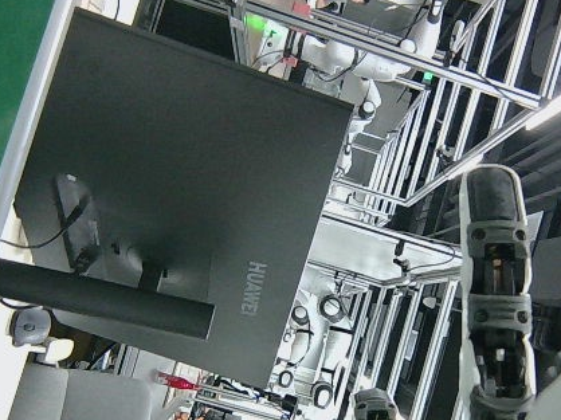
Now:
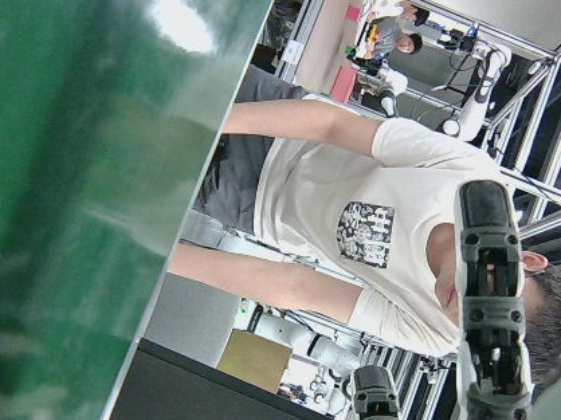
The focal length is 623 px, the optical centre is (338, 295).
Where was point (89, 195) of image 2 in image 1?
out of view
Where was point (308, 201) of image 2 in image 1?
hidden
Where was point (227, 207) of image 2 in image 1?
hidden
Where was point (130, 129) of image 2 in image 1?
out of view
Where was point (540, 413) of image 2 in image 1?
on the gripper
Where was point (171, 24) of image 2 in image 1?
out of view
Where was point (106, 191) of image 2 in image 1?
out of view
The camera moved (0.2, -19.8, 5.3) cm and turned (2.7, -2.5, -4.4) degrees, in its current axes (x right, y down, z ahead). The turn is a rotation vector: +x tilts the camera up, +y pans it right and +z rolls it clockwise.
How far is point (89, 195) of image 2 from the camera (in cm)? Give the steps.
In image 1: out of view, so can't triangulate
Depth ≈ 11.7 cm
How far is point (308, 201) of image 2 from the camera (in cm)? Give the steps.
In image 1: hidden, so can't triangulate
Depth ≈ 131.1 cm
